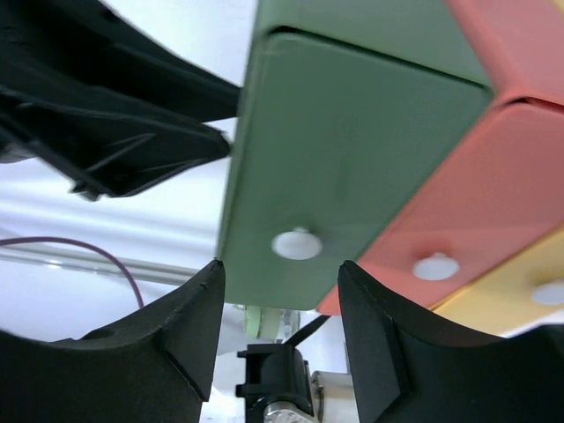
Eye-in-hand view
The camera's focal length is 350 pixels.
How far does the spot at (x=337, y=219) lie from the point of view of this shot (centimeters)?
Answer: About 15.1 cm
Who's farther from the camera here, the spot at (x=50, y=355) or the spot at (x=227, y=155)?
Answer: The spot at (x=227, y=155)
Assess if the spot at (x=146, y=75) is at a larger distance from the camera than the spot at (x=300, y=317).
Answer: No
At what distance from the camera does the spot at (x=210, y=169) appear (centimeters)?
Answer: About 62.5 cm
The spot at (x=41, y=299) closer than 34 cm to the lens?
Answer: No
